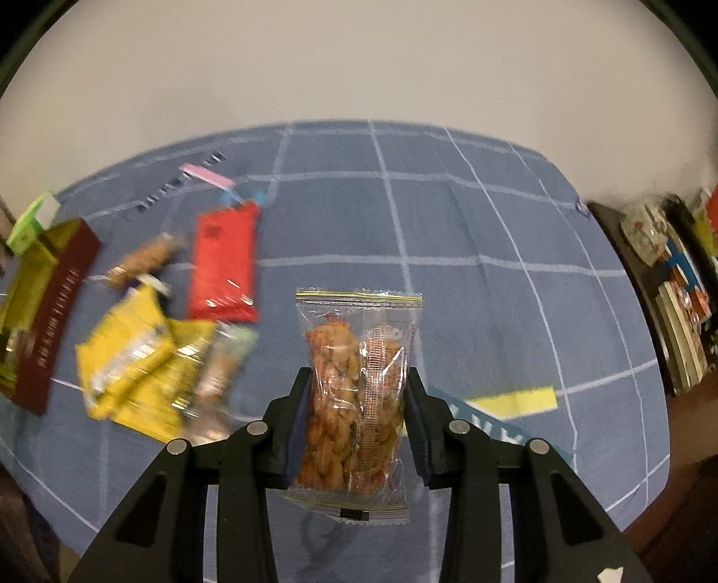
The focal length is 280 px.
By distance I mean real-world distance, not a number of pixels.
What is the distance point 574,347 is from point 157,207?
18.60 inches

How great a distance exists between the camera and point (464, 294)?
8.28 inches

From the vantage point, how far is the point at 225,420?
136 millimetres

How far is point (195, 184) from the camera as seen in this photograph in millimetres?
278

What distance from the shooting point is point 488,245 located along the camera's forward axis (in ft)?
0.790

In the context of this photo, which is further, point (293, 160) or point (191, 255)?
point (293, 160)

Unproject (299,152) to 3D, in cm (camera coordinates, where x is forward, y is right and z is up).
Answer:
(30.9, -7.5, 19.5)

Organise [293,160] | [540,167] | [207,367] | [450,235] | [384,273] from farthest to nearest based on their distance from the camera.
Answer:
[540,167], [293,160], [450,235], [384,273], [207,367]

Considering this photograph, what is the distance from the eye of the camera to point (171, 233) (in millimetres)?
236

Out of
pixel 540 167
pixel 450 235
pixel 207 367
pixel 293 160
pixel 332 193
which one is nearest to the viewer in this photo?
pixel 207 367

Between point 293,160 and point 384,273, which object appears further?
point 293,160

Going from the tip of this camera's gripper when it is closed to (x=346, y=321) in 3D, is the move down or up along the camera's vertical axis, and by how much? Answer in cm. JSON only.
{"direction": "up", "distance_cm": 3.0}

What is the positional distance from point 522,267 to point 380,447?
219mm

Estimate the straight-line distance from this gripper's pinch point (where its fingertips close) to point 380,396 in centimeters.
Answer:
3.0

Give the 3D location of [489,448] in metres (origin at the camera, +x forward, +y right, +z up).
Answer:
(0.064, 0.037, -0.041)

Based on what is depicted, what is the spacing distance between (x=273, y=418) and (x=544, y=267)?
10.79 inches

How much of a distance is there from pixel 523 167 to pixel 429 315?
13.04 inches

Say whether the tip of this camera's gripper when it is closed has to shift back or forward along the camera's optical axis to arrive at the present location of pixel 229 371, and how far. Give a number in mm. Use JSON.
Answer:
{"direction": "forward", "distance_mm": 35}

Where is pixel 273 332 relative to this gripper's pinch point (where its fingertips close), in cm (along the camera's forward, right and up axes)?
(5.9, -6.1, 1.7)

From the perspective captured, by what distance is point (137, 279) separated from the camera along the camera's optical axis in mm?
188

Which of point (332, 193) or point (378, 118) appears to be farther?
point (378, 118)

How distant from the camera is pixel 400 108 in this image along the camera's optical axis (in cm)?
35.3

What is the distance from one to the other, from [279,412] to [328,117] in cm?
43.6

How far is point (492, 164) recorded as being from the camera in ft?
1.070

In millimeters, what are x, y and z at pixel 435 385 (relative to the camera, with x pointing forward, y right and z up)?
(173, 52, -54)

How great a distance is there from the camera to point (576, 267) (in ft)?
0.775

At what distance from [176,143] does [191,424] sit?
48.0cm
